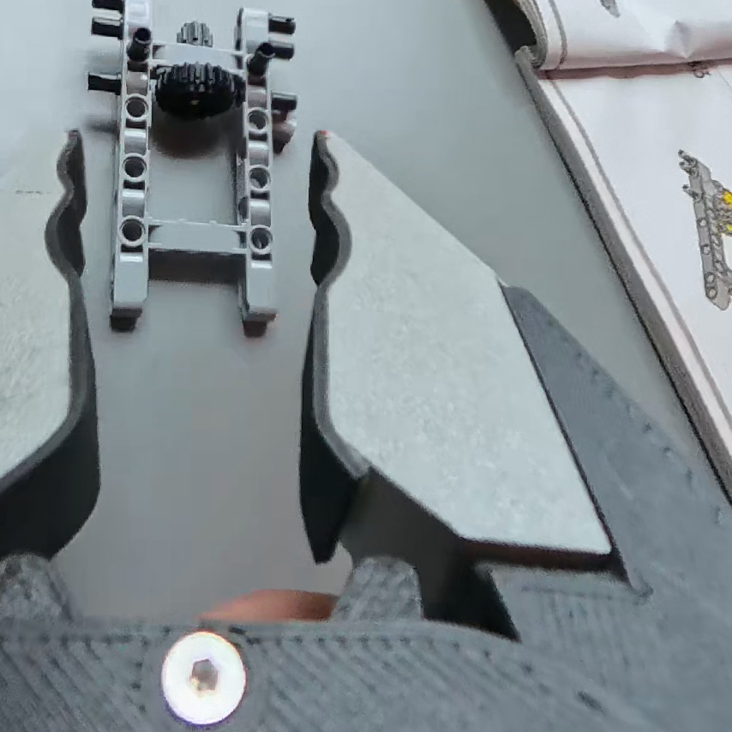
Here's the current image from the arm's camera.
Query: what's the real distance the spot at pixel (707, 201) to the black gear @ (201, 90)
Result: ~17.0 cm
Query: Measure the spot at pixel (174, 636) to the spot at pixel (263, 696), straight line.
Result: ~0.8 cm
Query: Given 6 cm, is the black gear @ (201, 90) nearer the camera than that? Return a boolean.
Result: False
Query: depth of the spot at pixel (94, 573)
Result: ~14.5 cm
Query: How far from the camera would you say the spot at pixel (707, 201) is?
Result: ~24.7 cm
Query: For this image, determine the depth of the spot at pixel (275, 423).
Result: ~17.0 cm
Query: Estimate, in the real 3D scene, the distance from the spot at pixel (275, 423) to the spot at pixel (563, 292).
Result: ~9.7 cm
